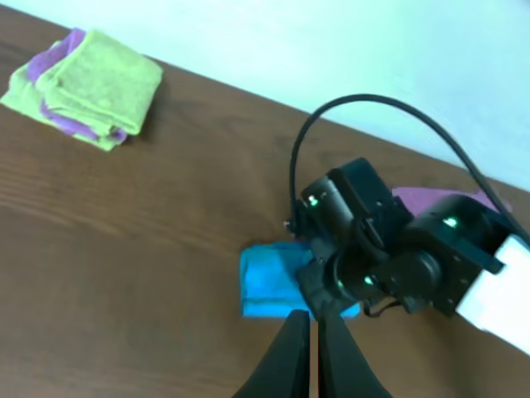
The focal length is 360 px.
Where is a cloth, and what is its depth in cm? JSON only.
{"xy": [84, 86], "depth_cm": 44.6}
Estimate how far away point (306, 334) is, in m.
0.082
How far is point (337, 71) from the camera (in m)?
0.689
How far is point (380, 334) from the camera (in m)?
0.553
